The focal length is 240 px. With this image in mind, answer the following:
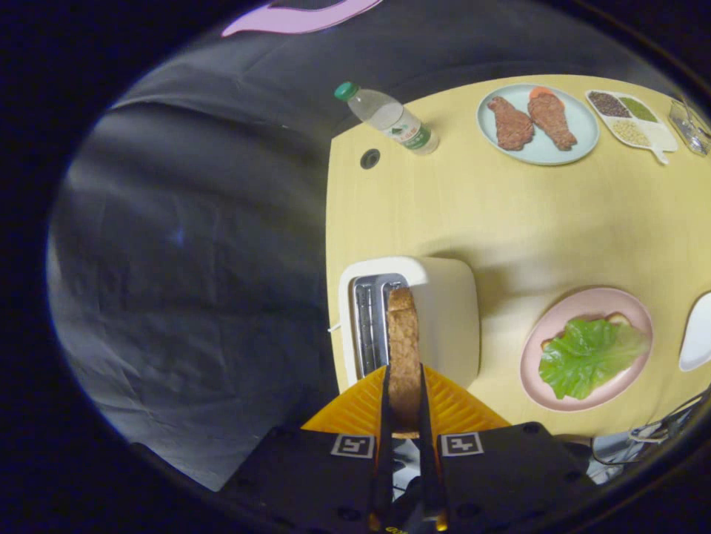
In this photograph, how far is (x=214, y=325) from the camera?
57.2cm

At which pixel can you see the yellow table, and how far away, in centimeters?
(521, 222), 27.7 centimeters

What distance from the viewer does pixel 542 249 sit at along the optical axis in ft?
0.838

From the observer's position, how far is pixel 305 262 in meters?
0.743

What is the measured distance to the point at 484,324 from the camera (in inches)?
12.19

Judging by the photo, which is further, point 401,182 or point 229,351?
point 229,351

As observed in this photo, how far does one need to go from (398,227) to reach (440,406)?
0.372m

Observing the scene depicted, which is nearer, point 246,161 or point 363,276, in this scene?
point 363,276

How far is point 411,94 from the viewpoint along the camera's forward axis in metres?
0.459

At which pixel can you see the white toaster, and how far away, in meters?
(447, 320), 0.222 meters

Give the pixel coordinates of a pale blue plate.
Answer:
(580, 122)

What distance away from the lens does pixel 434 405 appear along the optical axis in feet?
0.296

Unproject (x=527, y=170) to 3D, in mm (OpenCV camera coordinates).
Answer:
(243, -172, 266)

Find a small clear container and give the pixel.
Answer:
(691, 127)

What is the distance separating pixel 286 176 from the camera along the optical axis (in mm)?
639

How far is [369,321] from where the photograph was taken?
0.263 metres

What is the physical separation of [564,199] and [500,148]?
0.127 meters

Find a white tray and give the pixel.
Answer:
(705, 329)

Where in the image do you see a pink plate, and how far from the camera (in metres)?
[543,348], 0.232 metres

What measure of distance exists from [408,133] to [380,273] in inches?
10.27

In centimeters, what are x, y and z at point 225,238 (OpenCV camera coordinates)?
(-34.7, -8.7, 57.3)

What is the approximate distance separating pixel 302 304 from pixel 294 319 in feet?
0.197
